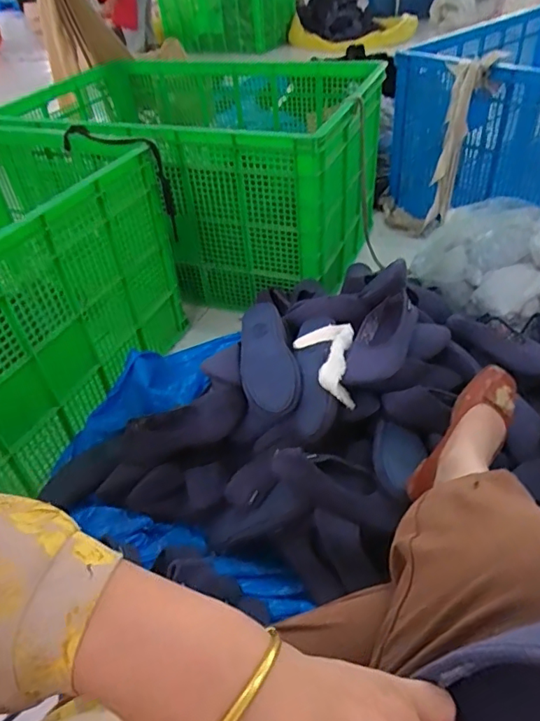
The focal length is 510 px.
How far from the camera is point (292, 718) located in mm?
191

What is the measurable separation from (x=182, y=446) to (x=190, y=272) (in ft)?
2.467

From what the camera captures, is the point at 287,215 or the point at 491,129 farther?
the point at 491,129

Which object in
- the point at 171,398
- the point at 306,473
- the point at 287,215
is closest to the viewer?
the point at 306,473

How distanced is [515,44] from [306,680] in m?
2.600

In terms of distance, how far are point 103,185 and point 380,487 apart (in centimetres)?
80.9

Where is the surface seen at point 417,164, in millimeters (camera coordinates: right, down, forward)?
(580, -770, 2005)

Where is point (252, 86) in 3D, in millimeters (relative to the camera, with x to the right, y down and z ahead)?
(-70, -1121, 2082)

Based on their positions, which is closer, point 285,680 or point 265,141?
point 285,680

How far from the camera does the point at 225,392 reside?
962 mm

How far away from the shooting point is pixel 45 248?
3.264ft

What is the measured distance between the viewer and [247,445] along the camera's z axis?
955 mm

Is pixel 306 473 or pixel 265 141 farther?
pixel 265 141

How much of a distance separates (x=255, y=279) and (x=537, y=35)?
1.806 metres

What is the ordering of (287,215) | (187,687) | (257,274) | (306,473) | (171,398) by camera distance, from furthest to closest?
1. (257,274)
2. (287,215)
3. (171,398)
4. (306,473)
5. (187,687)

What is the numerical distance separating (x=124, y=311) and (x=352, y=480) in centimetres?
70.3

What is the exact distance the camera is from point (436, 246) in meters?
1.503

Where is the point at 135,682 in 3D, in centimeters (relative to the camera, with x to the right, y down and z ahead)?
(-5.1, 12.2, 19.2)

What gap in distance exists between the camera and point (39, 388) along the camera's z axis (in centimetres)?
103.8

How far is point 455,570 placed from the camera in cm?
34.7

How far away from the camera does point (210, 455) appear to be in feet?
3.193

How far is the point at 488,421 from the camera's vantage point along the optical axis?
72.6 centimetres

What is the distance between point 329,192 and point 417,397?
2.135 feet
